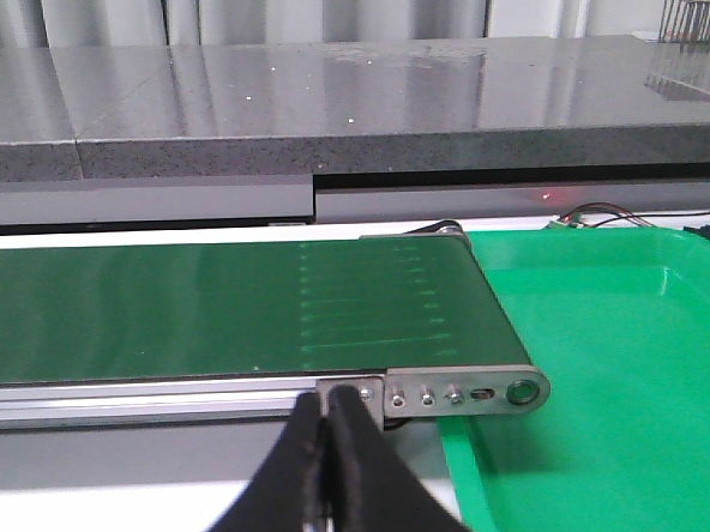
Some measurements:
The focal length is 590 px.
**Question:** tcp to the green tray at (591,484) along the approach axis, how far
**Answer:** around 154 mm

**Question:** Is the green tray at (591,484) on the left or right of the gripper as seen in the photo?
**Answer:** right

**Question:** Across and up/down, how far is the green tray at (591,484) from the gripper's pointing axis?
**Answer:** 135 mm to the right, 140 mm down

